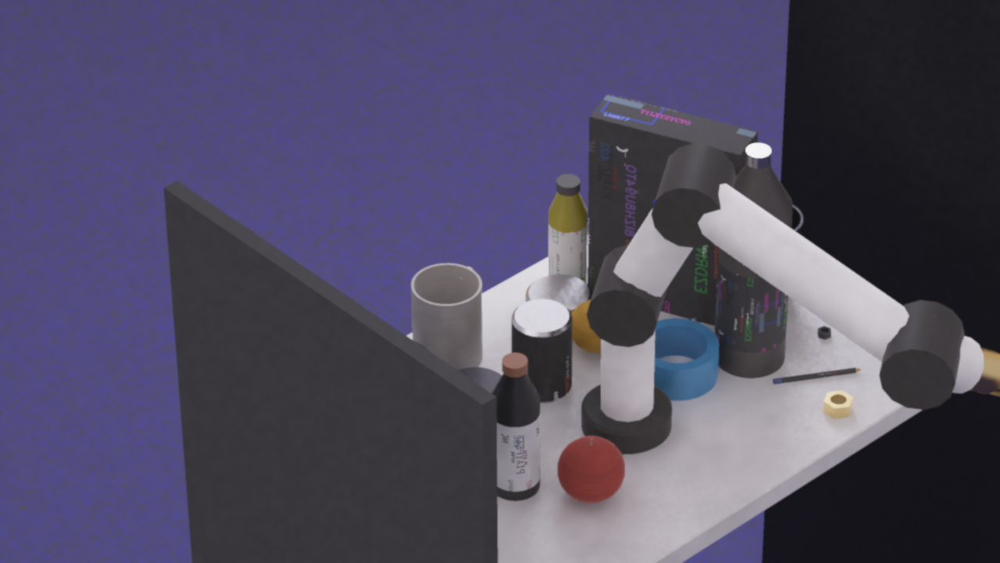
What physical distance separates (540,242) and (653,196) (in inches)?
64.74

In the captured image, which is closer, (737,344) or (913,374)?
(913,374)

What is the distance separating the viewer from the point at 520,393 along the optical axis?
419.2 cm

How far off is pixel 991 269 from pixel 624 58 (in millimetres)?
1928

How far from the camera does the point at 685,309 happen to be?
4548mm

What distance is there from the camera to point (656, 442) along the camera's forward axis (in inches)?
171.01

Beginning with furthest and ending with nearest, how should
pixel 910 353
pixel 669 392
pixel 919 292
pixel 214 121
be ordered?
pixel 214 121 > pixel 919 292 > pixel 669 392 > pixel 910 353

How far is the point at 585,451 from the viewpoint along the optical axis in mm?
4234

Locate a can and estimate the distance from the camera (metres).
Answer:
[545,346], 4.364 metres

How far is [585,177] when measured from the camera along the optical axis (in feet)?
20.542

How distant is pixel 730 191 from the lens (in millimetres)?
4121

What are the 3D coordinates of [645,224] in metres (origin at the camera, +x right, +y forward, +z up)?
(0.169, 4.186, 0.066)

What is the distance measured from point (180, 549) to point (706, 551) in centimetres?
79.7

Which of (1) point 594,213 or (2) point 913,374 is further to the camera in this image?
(1) point 594,213

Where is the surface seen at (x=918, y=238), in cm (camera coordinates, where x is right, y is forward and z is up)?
(55.6, 480.4, 5.7)

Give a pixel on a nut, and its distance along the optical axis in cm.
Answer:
(837,404), 438.9 cm

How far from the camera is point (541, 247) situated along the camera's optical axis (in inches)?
240.05

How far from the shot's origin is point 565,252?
4.567m

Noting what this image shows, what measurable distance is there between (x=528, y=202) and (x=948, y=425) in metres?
1.437
